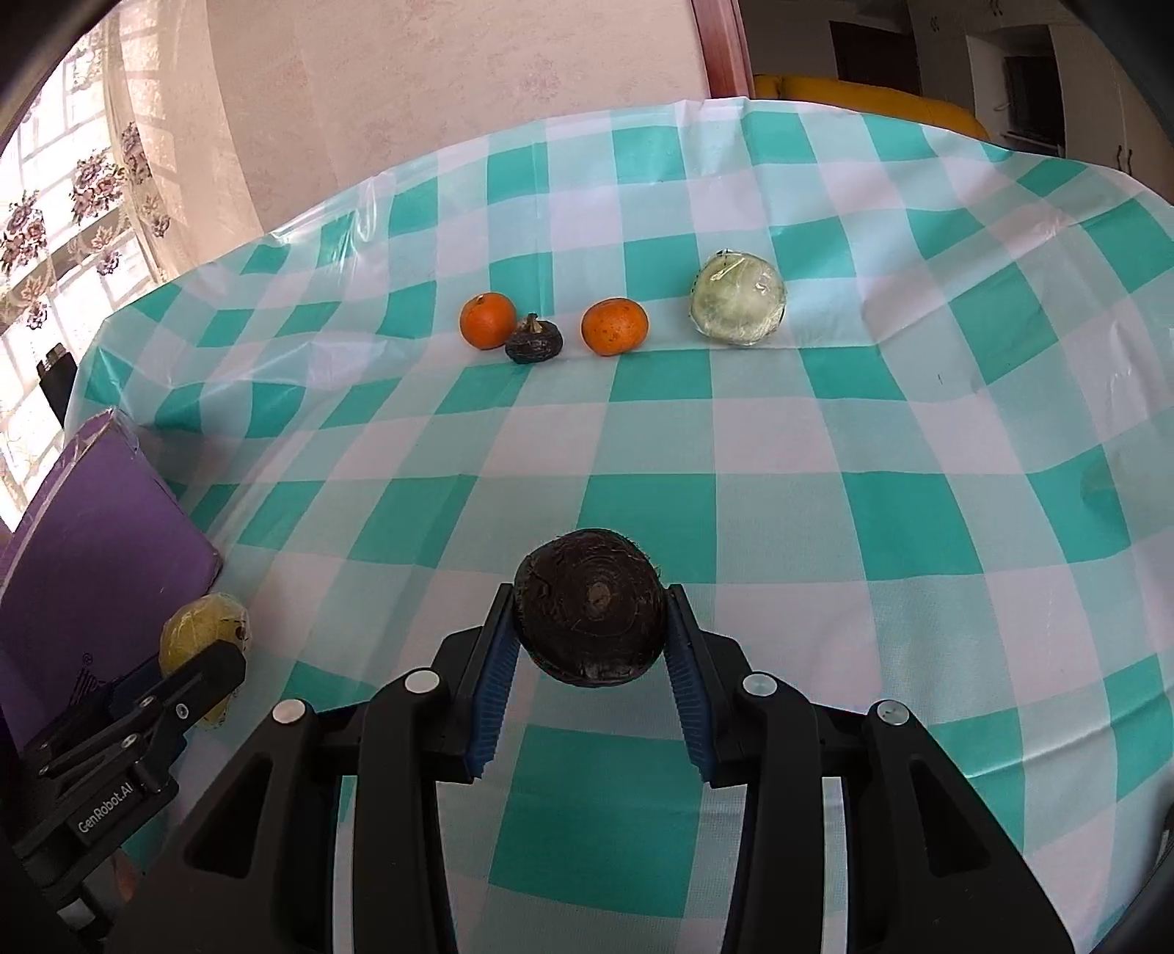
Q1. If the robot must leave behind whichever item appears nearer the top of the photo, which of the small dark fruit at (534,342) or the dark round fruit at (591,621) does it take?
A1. the dark round fruit

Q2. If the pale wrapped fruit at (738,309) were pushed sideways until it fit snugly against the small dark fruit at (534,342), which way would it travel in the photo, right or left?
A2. left

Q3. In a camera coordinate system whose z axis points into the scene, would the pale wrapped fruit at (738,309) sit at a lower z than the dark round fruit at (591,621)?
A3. no

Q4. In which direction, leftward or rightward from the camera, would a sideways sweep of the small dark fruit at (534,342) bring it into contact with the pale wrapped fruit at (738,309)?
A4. rightward

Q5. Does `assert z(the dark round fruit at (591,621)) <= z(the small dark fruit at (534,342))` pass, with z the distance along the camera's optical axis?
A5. yes

